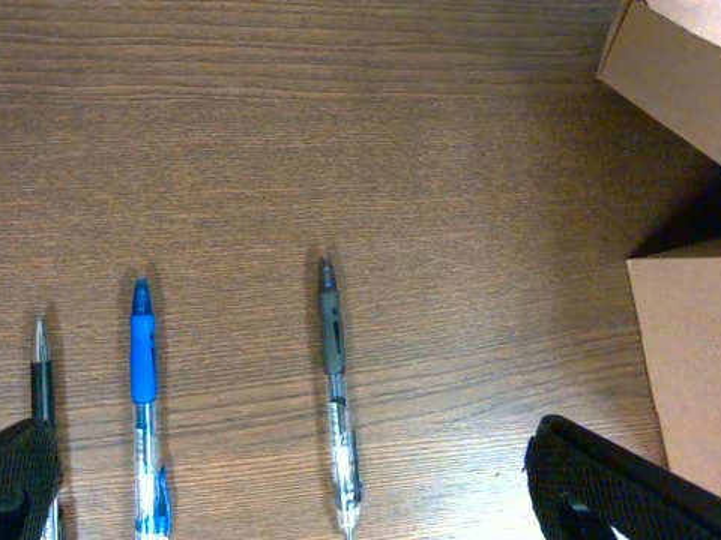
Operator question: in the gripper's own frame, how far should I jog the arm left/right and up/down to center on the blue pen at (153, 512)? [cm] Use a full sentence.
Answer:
The in-plane displacement from the gripper axis to the blue pen at (153, 512) amounts to 6.9 centimeters to the left and 13.1 centimeters down.
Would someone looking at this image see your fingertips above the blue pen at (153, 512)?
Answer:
Yes.
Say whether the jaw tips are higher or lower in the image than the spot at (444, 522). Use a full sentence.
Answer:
The jaw tips are higher in the image.
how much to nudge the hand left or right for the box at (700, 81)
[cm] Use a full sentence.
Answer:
The left/right displacement of the box at (700, 81) relative to the tool tip is 16.1 centimeters to the right.
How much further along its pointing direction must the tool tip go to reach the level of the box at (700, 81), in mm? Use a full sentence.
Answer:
The axial distance from the jaws to the box at (700, 81) is 137 millimeters.
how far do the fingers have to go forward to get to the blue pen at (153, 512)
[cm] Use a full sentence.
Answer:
The approach depth from the fingertips to the blue pen at (153, 512) is about 8.5 centimeters.
